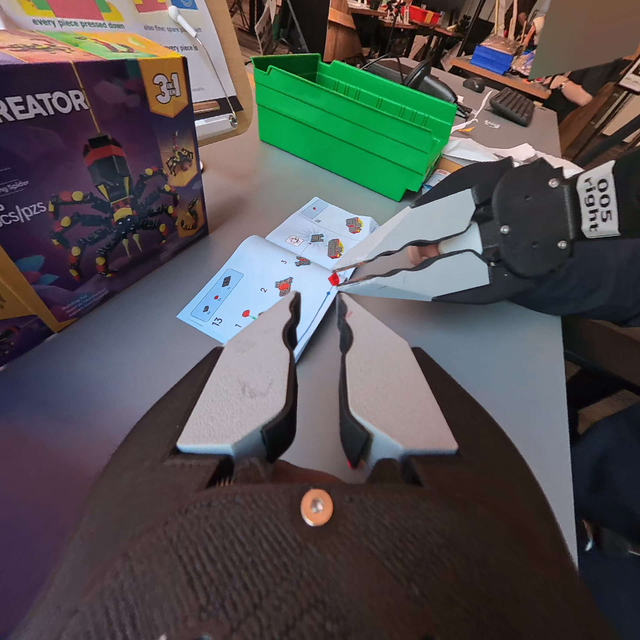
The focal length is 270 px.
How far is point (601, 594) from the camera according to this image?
19.7 cm

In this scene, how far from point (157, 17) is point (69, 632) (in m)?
0.40

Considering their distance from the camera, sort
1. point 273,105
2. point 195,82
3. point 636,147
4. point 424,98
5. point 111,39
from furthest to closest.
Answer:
point 424,98 > point 273,105 > point 195,82 > point 111,39 > point 636,147

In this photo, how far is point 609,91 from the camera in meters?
2.24

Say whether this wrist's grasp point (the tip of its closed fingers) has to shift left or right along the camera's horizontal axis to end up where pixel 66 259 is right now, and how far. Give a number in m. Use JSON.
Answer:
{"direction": "left", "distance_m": 0.162}

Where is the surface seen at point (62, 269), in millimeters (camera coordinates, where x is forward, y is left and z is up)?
(172, 165, 33)

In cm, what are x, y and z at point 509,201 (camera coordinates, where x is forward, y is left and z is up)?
(17.3, -12.2, 7.6)

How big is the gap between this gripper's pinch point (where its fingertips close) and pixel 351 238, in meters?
0.20

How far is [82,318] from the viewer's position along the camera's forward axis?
201 mm

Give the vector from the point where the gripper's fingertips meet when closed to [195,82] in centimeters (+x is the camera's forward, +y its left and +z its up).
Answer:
(12.7, 12.9, 23.2)

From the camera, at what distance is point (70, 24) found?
196mm

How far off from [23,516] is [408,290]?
24.0cm

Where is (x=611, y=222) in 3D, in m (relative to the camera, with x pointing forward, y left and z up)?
(0.149, -0.162, 0.054)

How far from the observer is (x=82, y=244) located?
176 millimetres

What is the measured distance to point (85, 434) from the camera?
0.16m

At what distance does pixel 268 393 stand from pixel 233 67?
1.341 feet

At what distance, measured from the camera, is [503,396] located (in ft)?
0.77

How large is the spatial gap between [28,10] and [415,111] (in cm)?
51.2

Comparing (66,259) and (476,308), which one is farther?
(476,308)

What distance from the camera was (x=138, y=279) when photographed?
0.23m

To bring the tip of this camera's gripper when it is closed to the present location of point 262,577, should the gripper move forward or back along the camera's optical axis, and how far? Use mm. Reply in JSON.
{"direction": "back", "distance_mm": 110}

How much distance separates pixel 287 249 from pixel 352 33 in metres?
3.86

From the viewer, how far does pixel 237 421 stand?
0.227 ft

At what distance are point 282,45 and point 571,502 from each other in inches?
159.83

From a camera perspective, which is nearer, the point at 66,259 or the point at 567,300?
the point at 66,259

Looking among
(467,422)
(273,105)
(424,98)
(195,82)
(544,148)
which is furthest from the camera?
(544,148)

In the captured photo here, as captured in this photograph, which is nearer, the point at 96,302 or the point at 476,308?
the point at 96,302
